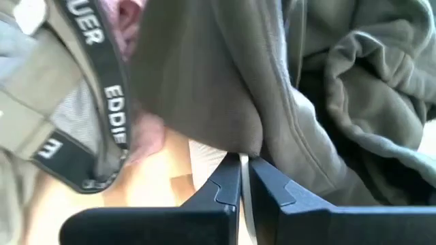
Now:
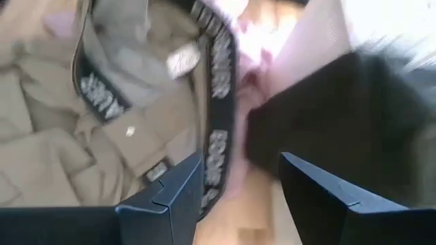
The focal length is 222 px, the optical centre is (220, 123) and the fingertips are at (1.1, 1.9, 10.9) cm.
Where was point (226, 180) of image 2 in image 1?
[134, 136]
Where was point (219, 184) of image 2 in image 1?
[127, 141]
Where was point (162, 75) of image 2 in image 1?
[14, 33]
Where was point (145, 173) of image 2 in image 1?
[35, 154]
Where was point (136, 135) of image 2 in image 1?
[6, 116]
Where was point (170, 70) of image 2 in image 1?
[22, 25]
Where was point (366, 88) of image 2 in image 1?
out of view
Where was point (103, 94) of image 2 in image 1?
out of view
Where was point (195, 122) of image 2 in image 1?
[82, 78]
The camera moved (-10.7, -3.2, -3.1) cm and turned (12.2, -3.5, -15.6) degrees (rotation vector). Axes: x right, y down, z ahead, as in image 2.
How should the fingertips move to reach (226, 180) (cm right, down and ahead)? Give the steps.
Same point in image 1: (134, 136)
Lens distortion: small
Without the rotation = (134, 136) rotated by (-12.2, 3.5, 15.6) degrees = (141, 161)
Shift in x = 141 - 226 = -85 px
Pixels from centre = 141 - 220 = -79 px
Depth = (focal length × move right - pixels from centre × move ahead) / shift = (222 × (-10.7) - (-79) × (-3.1)) / (-85) = (-2375.4 - 244.9) / (-85) = -2620.3 / (-85) = 30.8 cm
Right of the camera = (x - centre x) × depth / focal length = (226 - 220) × 30.8 / 222 = 0.8 cm
Down from the camera = (y - centre y) × depth / focal length = (180 - 123) × 30.8 / 222 = 7.9 cm
From the fingertips = (right, down, depth) - fingertips = (0.8, 7.9, 30.8) - (1.1, 1.9, 10.9) = (-0.3, 6.0, 19.9) cm
Would the fingertips close on that exact spot? no
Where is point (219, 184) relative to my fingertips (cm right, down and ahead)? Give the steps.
Same point in image 1: (127, 141)
Lens distortion: small
Without the rotation = (127, 141) rotated by (-12.2, 3.5, 15.6) degrees = (132, 164)
Shift in x = 132 - 219 = -87 px
Pixels from centre = 132 - 220 = -88 px
Depth = (focal length × move right - pixels from centre × move ahead) / shift = (222 × (-10.7) - (-88) × (-3.1)) / (-87) = (-2375.4 - 272.8) / (-87) = -2648.2 / (-87) = 30.4 cm
Right of the camera = (x - centre x) × depth / focal length = (219 - 220) × 30.4 / 222 = -0.1 cm
Down from the camera = (y - centre y) × depth / focal length = (184 - 123) × 30.4 / 222 = 8.4 cm
From the fingertips = (right, down, depth) - fingertips = (-0.1, 8.4, 30.4) - (1.1, 1.9, 10.9) = (-1.2, 6.5, 19.5) cm
Would the fingertips close on that exact spot? no
